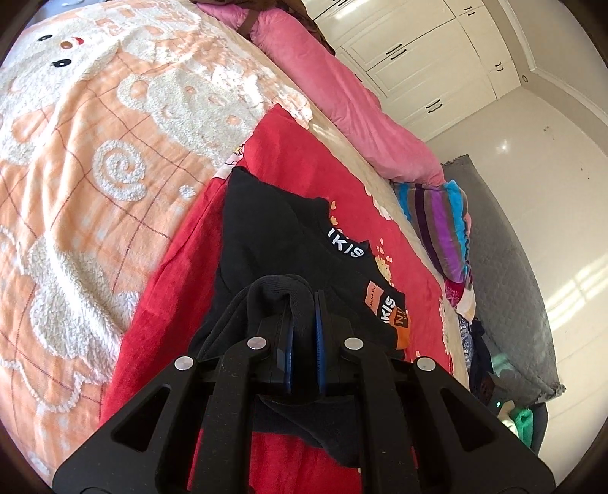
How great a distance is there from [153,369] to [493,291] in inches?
66.92

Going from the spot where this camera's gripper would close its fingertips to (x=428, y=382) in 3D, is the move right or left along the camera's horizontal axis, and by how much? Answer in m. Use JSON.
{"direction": "right", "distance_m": 0.039}

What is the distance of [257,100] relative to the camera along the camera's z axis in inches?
15.58

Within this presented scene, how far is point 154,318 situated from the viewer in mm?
132

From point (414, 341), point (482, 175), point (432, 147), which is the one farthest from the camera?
point (432, 147)

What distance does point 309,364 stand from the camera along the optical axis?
0.090 meters

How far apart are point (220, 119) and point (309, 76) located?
0.507 metres

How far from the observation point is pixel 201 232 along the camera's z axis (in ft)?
0.649

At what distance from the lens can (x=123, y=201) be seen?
0.517 ft

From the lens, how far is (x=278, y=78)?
557 mm

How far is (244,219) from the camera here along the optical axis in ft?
0.692

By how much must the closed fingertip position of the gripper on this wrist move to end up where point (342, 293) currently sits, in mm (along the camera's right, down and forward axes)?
(50, 30, 158)

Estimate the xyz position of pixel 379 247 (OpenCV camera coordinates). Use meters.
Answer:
(0.170, 0.012, 0.508)

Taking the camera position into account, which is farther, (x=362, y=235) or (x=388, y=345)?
(x=362, y=235)

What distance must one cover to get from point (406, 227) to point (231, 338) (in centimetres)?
85.3

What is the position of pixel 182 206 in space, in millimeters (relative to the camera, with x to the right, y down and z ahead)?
(-117, -34, 203)

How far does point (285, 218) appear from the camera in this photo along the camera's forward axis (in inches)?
9.42

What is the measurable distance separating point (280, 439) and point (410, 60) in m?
2.878

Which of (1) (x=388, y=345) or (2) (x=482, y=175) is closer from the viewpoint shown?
(1) (x=388, y=345)

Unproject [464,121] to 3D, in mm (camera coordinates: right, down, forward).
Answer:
(2042, -1540, 2156)

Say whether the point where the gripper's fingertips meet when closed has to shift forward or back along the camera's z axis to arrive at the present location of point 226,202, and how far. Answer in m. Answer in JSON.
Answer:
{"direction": "forward", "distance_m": 0.088}

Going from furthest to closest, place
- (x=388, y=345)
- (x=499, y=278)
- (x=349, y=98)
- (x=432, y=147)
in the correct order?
(x=432, y=147)
(x=499, y=278)
(x=349, y=98)
(x=388, y=345)

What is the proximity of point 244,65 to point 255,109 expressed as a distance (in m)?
0.206

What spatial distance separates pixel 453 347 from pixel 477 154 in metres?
2.203

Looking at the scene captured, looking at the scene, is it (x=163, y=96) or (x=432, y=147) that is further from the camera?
(x=432, y=147)

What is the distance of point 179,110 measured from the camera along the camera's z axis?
9.54 inches

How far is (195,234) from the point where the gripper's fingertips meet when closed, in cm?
12.2
